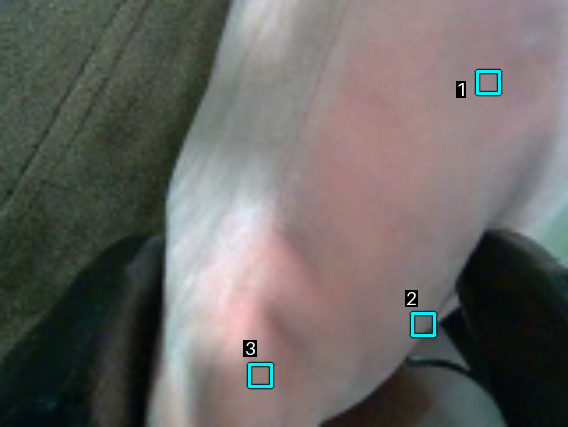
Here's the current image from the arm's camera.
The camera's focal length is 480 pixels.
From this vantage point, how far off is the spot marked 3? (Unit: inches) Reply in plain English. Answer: It's 2.8 in away.
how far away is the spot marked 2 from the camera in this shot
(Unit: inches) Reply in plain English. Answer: Maybe 3.3 in.
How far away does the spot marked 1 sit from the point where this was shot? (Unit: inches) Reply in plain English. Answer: Estimated at 2.8 in.
